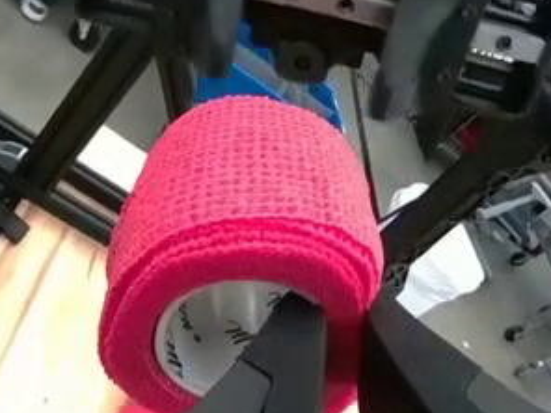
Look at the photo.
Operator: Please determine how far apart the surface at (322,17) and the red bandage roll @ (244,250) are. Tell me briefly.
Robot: 151 mm or so.
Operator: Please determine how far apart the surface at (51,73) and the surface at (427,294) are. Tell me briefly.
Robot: 1550 mm or so.
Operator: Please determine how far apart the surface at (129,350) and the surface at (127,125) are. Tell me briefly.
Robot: 2237 mm or so.
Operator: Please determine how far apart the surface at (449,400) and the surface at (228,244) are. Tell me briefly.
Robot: 41 mm or so.
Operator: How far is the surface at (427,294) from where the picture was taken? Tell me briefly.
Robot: Close to 2085 mm.
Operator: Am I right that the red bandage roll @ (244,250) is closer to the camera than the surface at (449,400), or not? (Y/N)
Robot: N.
